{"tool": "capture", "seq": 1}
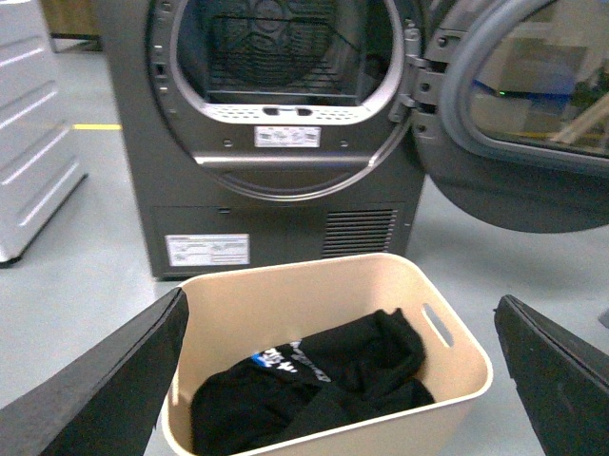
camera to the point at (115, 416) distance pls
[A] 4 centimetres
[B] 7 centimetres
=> [B] 7 centimetres
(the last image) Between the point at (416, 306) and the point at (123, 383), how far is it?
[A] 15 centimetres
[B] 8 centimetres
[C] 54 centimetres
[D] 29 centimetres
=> [C] 54 centimetres
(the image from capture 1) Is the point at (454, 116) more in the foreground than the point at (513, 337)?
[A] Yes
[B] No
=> [B] No
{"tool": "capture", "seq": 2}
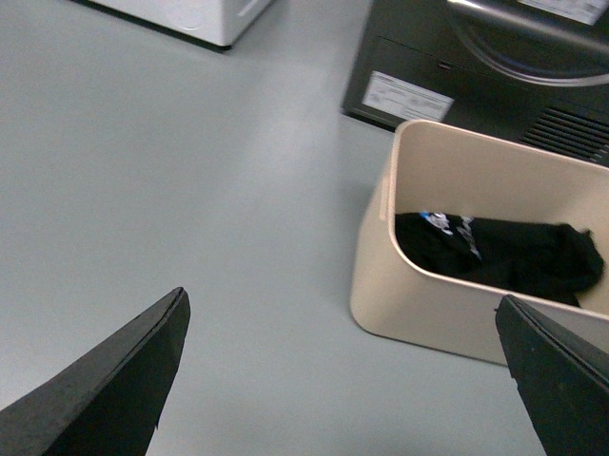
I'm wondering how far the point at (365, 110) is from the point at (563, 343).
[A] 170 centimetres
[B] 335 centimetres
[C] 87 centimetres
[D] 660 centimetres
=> [C] 87 centimetres
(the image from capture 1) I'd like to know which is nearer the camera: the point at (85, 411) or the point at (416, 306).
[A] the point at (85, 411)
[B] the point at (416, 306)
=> [A] the point at (85, 411)
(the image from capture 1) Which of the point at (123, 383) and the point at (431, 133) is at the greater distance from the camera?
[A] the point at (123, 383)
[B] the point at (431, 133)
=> [B] the point at (431, 133)
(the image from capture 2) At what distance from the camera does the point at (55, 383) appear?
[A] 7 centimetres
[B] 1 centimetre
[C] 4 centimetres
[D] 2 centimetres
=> [A] 7 centimetres
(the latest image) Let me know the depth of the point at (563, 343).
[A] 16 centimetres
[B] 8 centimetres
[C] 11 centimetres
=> [B] 8 centimetres
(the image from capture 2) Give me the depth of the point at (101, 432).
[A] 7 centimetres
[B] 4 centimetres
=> [A] 7 centimetres
